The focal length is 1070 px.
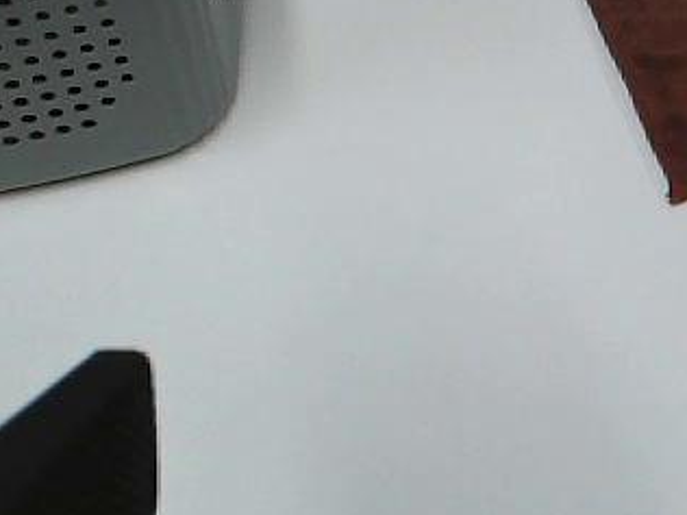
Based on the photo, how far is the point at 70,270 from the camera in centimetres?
45.7

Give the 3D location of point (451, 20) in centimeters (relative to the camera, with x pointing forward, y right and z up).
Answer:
(52.2, 5.3, 11.8)

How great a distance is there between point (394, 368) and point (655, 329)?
4.01 inches

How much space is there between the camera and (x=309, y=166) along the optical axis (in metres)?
0.477

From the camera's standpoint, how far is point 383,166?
473mm

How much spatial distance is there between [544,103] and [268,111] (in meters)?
0.128

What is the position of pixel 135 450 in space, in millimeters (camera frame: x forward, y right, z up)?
(116, -21, -20)

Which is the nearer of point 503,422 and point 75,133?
point 503,422

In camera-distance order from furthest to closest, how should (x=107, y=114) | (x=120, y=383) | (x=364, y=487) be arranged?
(x=107, y=114) → (x=364, y=487) → (x=120, y=383)

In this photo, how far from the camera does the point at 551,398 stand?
400 millimetres

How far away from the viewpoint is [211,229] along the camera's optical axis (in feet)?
1.517

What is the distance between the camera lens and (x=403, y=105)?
49.3 centimetres

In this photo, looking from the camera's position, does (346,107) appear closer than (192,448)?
No

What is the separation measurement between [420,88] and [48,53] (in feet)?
0.555

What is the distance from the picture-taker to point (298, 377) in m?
0.417

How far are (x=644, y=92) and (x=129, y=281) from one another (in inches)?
9.56

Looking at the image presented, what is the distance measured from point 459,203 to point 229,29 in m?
0.137

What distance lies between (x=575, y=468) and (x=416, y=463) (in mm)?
56

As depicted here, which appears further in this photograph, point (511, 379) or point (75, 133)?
point (75, 133)

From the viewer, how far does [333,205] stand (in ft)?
1.517

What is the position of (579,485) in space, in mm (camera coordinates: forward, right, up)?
(380, 83, -79)

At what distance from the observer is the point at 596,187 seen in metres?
0.454

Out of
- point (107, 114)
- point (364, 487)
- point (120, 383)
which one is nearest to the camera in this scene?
point (120, 383)
